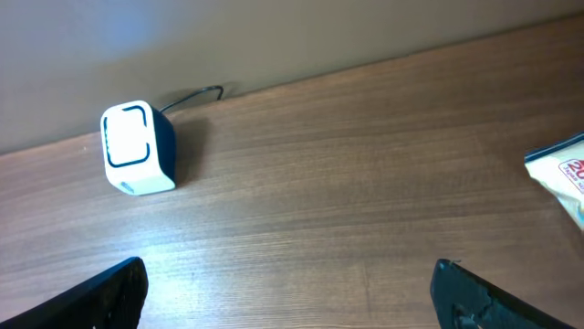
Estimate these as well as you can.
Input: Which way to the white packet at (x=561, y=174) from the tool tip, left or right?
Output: right
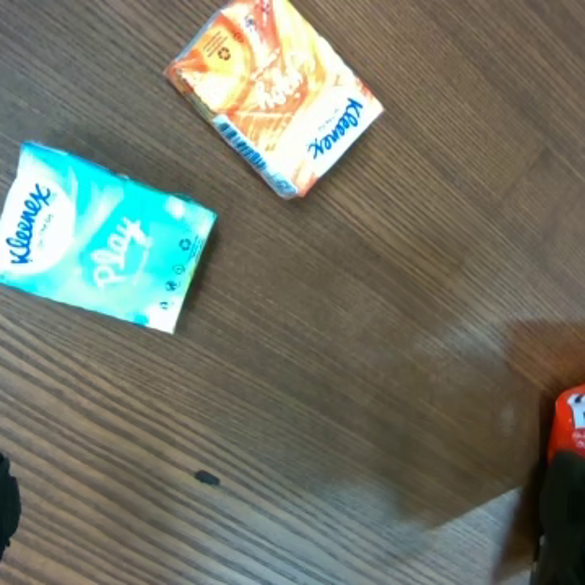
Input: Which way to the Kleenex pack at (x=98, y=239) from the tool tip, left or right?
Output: left
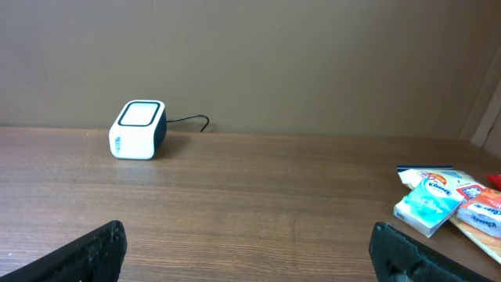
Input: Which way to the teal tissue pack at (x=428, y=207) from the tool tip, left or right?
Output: right
